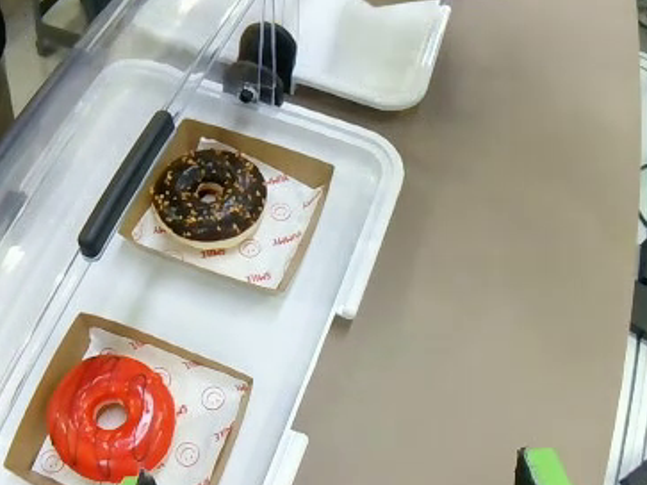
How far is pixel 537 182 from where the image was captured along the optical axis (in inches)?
26.91

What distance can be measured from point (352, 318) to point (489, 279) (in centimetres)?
15.4

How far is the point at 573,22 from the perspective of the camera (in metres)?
0.87

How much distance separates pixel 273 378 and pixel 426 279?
18.4 centimetres

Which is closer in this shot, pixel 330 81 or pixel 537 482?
pixel 537 482

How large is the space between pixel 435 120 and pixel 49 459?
20.26 inches

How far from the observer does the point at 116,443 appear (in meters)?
0.41

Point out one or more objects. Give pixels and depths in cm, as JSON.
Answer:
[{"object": "table", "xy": [496, 296], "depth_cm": 60.0}]

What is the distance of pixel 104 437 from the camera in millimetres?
408

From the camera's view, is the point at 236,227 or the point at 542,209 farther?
the point at 542,209

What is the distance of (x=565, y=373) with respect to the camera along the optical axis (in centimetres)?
56.9

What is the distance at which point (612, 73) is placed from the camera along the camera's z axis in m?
0.82

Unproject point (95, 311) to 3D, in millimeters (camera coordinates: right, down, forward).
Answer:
(-174, 51, 472)

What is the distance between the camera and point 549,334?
0.59m

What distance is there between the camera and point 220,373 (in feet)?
1.55

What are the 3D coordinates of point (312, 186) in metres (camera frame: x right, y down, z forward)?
(-0.009, -0.051, 0.580)

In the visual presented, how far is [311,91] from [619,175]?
38.0 cm

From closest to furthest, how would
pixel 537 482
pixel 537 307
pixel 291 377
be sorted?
pixel 537 482
pixel 291 377
pixel 537 307
